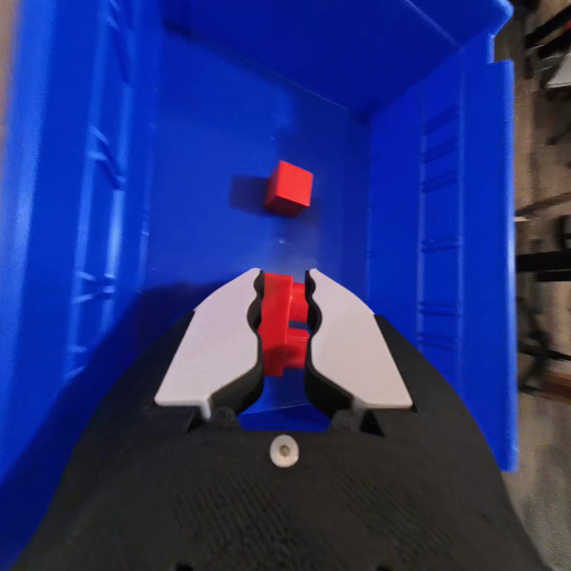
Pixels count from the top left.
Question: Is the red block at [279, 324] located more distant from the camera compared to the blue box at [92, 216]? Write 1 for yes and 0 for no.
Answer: 1

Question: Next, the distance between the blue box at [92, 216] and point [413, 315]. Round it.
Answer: around 8 inches

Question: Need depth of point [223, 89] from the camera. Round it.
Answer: around 7 inches

